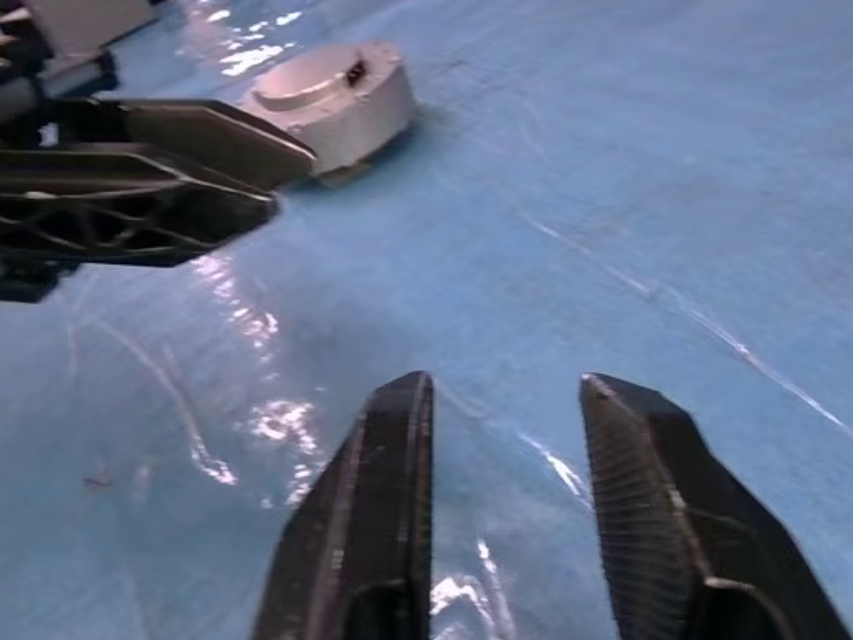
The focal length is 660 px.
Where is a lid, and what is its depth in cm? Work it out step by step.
Position in the image: (303, 76)
Edge pixels: (257, 98), (361, 55)
Size in the image = √((361 - 257)² + (98 - 55)²) = 113 px
True size ≈ 5.5 cm
Depth = focal length × true size / size in the image = 660 × 5.5 / 113 = 32.1 cm
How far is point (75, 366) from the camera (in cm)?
28.2
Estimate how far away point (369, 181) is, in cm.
31.6
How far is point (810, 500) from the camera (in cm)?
14.2
